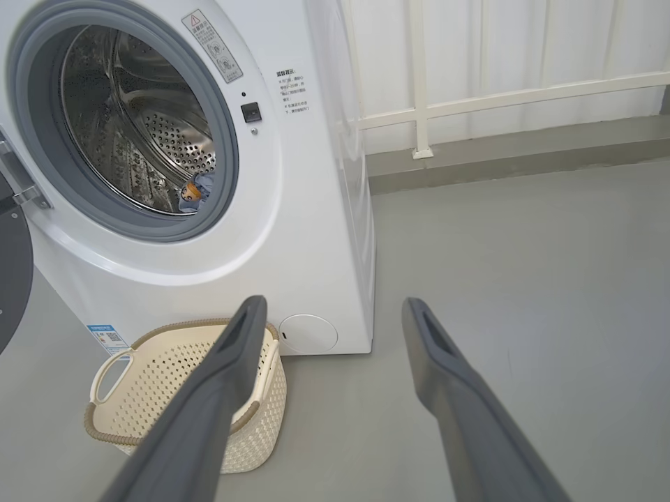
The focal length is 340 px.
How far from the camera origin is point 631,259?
0.698 m

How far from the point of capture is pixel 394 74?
1086mm

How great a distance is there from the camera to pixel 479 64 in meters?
1.068

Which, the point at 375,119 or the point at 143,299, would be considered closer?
the point at 143,299

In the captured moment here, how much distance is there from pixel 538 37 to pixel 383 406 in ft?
3.702

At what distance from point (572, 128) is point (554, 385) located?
1060mm

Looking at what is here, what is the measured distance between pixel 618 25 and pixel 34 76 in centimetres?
136.1

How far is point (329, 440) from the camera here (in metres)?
0.505

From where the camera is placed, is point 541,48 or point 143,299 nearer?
point 143,299

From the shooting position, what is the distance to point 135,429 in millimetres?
531

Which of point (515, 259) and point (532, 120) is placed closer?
point (515, 259)

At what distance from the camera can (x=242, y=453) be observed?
436mm

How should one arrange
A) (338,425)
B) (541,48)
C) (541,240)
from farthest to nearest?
(541,48), (541,240), (338,425)

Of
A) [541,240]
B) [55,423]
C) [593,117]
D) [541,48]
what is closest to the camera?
[55,423]

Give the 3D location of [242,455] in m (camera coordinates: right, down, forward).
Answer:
(-0.120, 0.267, 0.438)

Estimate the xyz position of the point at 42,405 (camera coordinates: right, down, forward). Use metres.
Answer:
(-0.610, 0.324, 0.673)

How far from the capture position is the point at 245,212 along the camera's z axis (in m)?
0.489

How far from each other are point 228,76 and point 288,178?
135 mm

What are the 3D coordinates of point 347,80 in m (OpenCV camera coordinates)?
(0.020, -0.275, 0.551)

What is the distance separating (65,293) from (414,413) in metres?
0.647

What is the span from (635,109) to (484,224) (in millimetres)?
775

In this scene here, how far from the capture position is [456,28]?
1020mm

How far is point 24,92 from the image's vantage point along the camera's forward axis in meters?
0.414
